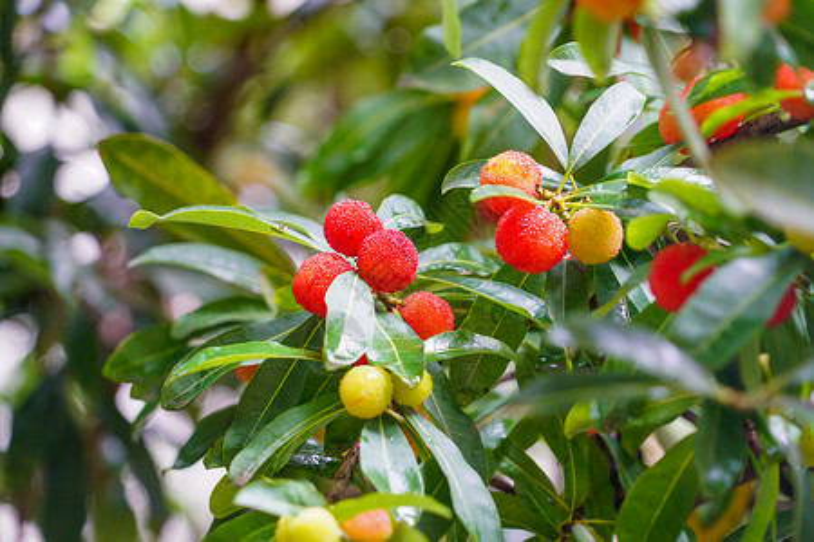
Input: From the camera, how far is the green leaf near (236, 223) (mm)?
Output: 424
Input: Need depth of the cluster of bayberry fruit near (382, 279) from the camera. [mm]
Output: 413
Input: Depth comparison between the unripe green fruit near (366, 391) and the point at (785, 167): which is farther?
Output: unripe green fruit near (366, 391)
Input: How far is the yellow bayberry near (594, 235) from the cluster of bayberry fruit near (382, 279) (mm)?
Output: 74
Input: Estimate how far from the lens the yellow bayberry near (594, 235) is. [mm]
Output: 407
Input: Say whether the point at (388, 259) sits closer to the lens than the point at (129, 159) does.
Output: yes
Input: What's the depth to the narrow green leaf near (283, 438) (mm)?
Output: 391
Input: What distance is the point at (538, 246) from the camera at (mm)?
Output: 406
